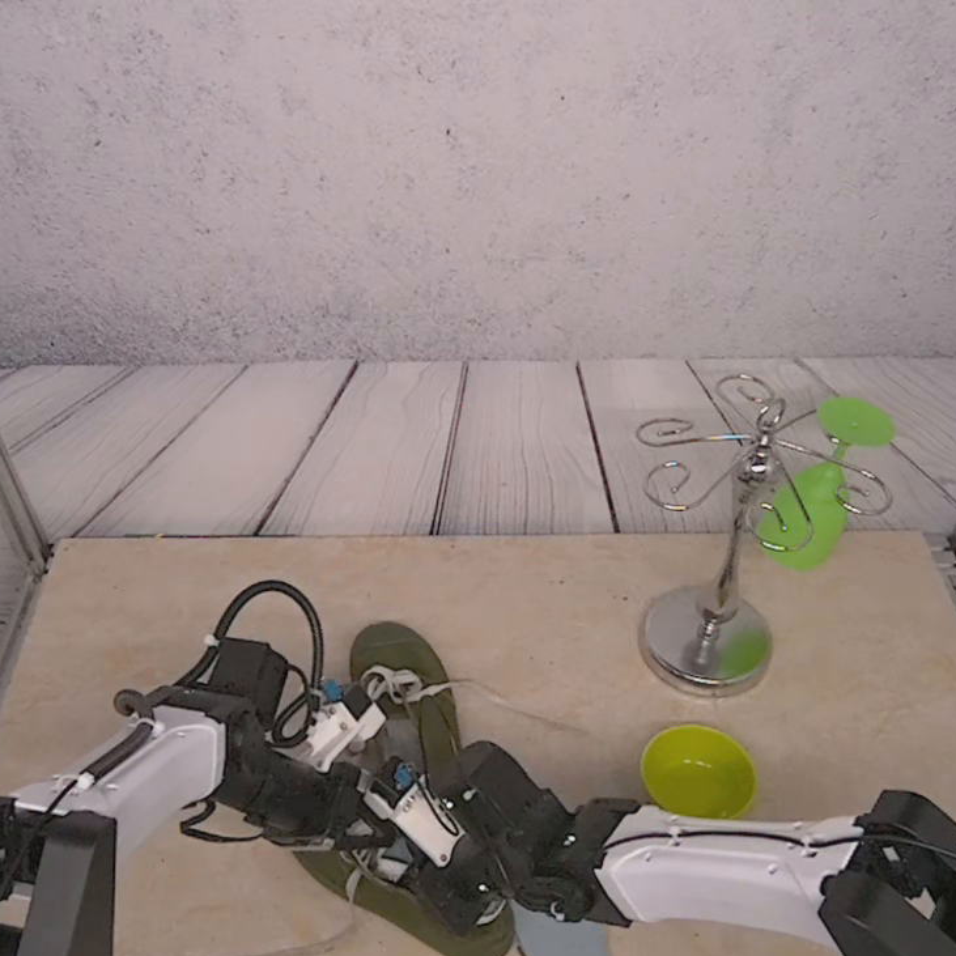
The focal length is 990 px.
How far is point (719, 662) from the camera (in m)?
1.141
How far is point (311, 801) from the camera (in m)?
0.810
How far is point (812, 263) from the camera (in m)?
0.992
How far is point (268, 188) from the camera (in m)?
0.939
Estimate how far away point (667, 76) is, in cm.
86.5
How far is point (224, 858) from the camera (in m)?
0.968
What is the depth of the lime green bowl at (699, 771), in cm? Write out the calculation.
Edges: (641, 771), (757, 771)
Actual size ≈ 11.4 cm
Apparent size = 757 - 641 = 116 px
Depth = focal length · actual size / apparent size = 990 · 11.4 / 116 = 97.3 cm
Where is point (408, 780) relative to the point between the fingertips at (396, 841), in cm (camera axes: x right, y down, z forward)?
1.4, -6.8, -8.2
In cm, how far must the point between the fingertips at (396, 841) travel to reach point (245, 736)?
22.0
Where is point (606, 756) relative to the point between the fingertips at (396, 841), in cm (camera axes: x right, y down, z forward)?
21.3, -5.2, 16.5
